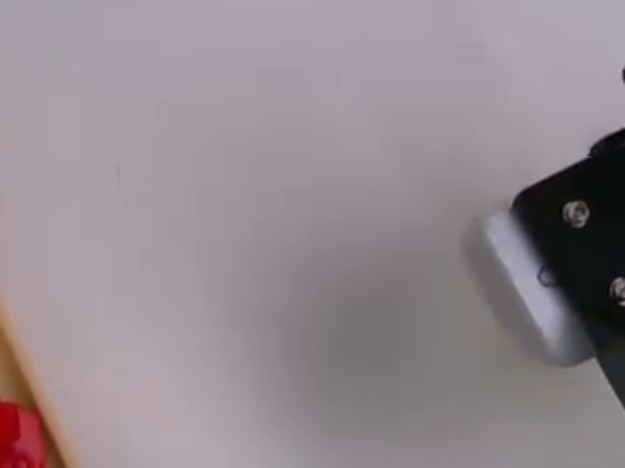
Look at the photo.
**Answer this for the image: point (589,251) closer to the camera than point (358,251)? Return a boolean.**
true

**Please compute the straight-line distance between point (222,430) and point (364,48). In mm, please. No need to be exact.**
about 181 mm

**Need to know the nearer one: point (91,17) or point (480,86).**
point (91,17)

